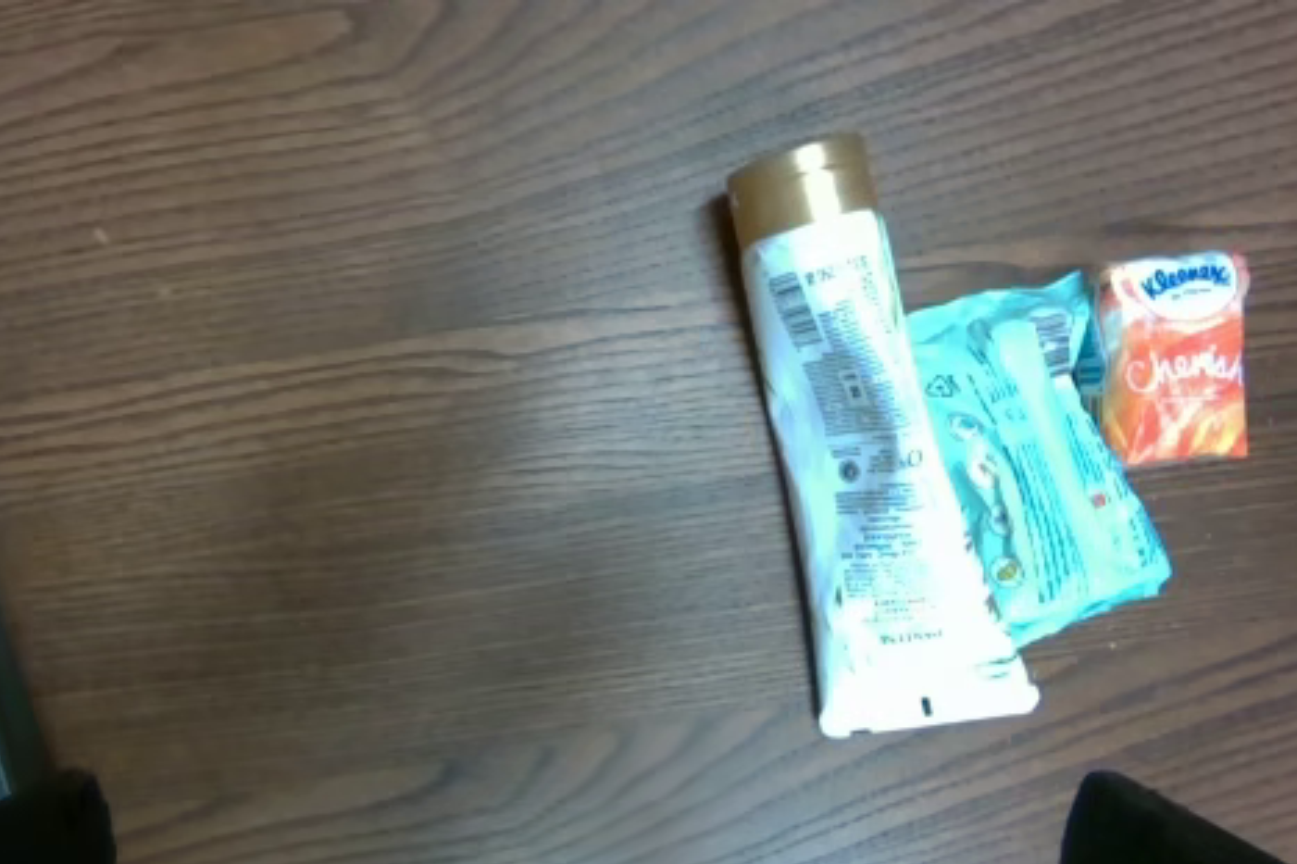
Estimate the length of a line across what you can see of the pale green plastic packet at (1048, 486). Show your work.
Actual size ≈ 12.2 cm
Edges: (991, 292), (1086, 615)
Apparent size = √((1086 - 991)² + (615 - 292)²) = 337 px
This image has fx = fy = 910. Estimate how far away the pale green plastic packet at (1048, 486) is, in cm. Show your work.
Depth = focal length × actual size / apparent size = 910 × 12.2 / 337 = 32.9 cm
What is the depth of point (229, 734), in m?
0.348
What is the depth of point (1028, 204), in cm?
33.8
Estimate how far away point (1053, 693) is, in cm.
35.4
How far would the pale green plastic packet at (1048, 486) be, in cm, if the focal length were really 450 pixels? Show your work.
Depth = focal length × actual size / apparent size = 450 × 12.2 / 337 = 16.3 cm
